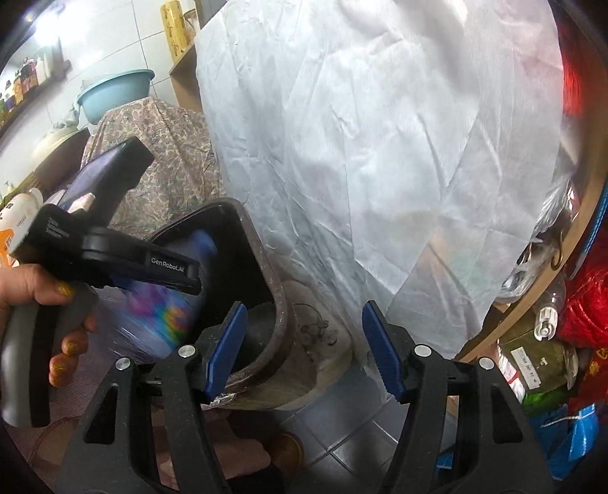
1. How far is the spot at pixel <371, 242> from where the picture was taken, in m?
0.210 m or so.
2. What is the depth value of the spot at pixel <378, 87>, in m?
The camera is 0.148 m from the spot at pixel <378, 87>.
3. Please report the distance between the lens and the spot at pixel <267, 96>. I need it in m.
I'd say 0.266 m.
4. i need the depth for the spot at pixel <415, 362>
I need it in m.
About 0.065 m.
